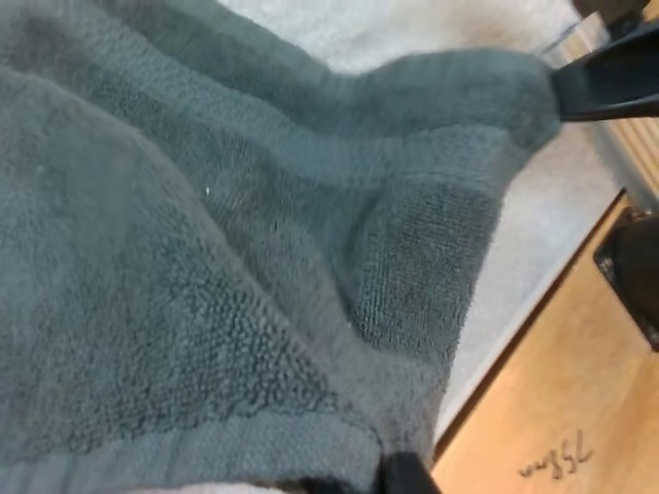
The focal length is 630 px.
From the camera, how far is the point at [455, 433]?

About 31.9 centimetres.

The point at [515, 452] — depth?

About 33.7 centimetres.

How far is the point at [361, 20] to the point at [584, 414]?

About 26.1 centimetres.

Please verify whether the lens is less than 20 centimetres from the point at [417, 27].

No.

So how far away from us is the point at [361, 20] in this picture?

About 34.7 centimetres.

I'm wondering how far the point at [515, 452] is from the point at [417, 27].

About 24.6 centimetres.

Kindly provide the distance between the point at [569, 373] and the point at [597, 468].

About 5.7 centimetres.

Report the depth value at the point at [569, 373].

About 37.5 centimetres.

